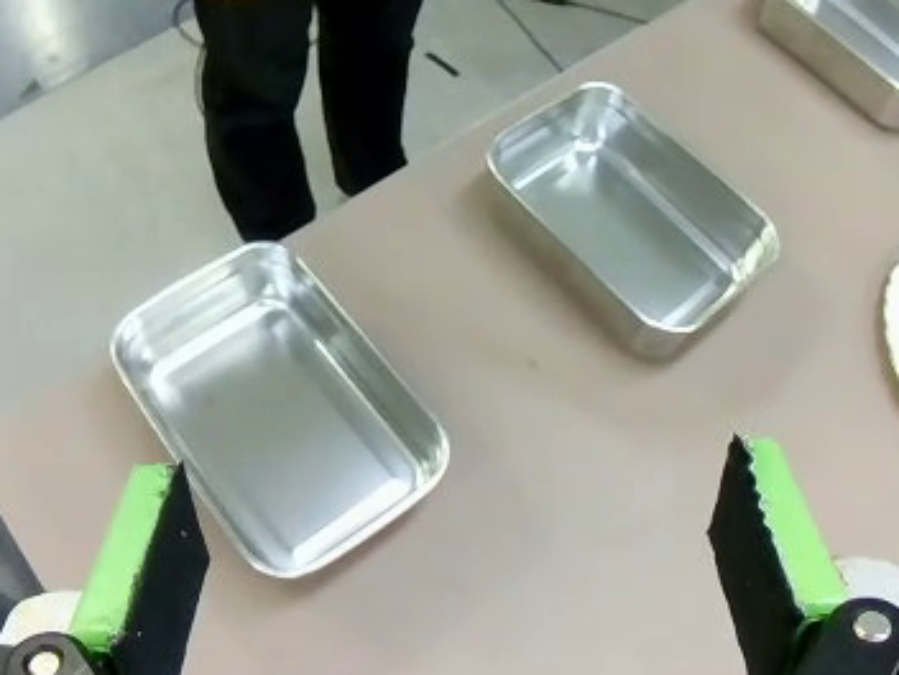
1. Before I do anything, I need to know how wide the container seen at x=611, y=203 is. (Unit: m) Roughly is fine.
That'd be about 0.19 m.
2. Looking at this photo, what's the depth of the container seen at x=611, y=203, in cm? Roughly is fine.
I'd say 65 cm.
